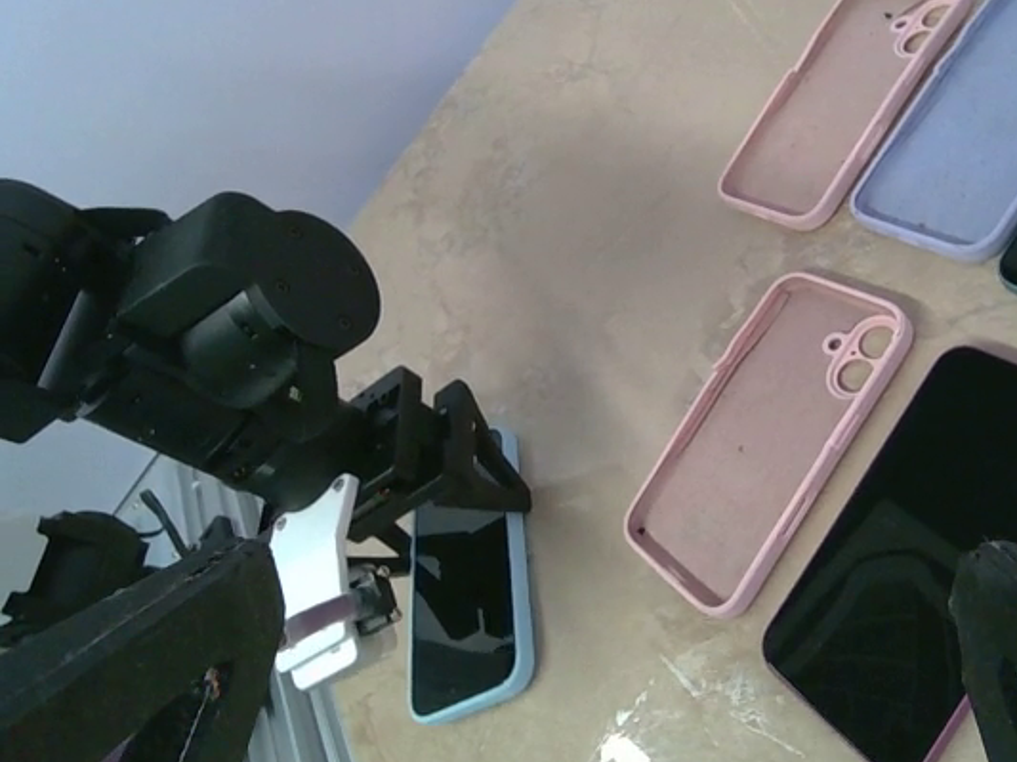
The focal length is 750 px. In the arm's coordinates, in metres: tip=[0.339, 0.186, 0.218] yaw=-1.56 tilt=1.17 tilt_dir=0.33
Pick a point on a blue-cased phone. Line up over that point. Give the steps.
Blue-cased phone: pixel (472, 619)
Spot straight below the gripper: (1002, 736)
Error right in the image: about -0.239 m
Error up in the image: about 0.067 m
Image right, in the arm's axes = (cos(yaw), sin(yaw)) = (cos(-1.56), sin(-1.56)) = (0.011, -1.000)
Image up, in the arm's axes = (-sin(yaw), cos(yaw)) = (1.000, 0.011)
Move = error right * image right + error up * image up = -0.239 * (0.011, -1.000) + 0.067 * (1.000, 0.011) = (0.064, 0.240) m
Goal = tip + move = (0.339, 0.186) + (0.064, 0.240) = (0.403, 0.426) m
Distance to move = sqrt(0.064^2 + 0.240^2) = 0.248 m
Lined up to begin with (within 0.02 m)? 0.248 >= 0.02, so no
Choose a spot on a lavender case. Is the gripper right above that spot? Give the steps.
Lavender case: pixel (998, 113)
Spot straight below the gripper: (1002, 736)
Error right in the image: about 0.065 m
Error up in the image: about 0.242 m
Image right, in the arm's axes = (cos(yaw), sin(yaw)) = (cos(-1.56), sin(-1.56)) = (0.011, -1.000)
Image up, in the arm's axes = (-sin(yaw), cos(yaw)) = (1.000, 0.011)
Move = error right * image right + error up * image up = 0.065 * (0.011, -1.000) + 0.242 * (1.000, 0.011) = (0.243, -0.062) m
Goal = tip + move = (0.339, 0.186) + (0.243, -0.062) = (0.582, 0.124) m
Distance to move = sqrt(0.243^2 + (-0.062)^2) = 0.251 m
Lined up (within 0.02 m)? 0.251 >= 0.02, so no
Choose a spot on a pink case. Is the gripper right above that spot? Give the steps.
Pink case: pixel (748, 461)
Spot straight below the gripper: (1002, 736)
Error right in the image: about -0.077 m
Error up in the image: about 0.114 m
Image right, in the arm's axes = (cos(yaw), sin(yaw)) = (cos(-1.56), sin(-1.56)) = (0.011, -1.000)
Image up, in the arm's axes = (-sin(yaw), cos(yaw)) = (1.000, 0.011)
Move = error right * image right + error up * image up = -0.077 * (0.011, -1.000) + 0.114 * (1.000, 0.011) = (0.113, 0.078) m
Goal = tip + move = (0.339, 0.186) + (0.113, 0.078) = (0.452, 0.264) m
Distance to move = sqrt(0.113^2 + 0.078^2) = 0.137 m
Lined up (within 0.02 m)? 0.137 >= 0.02, so no
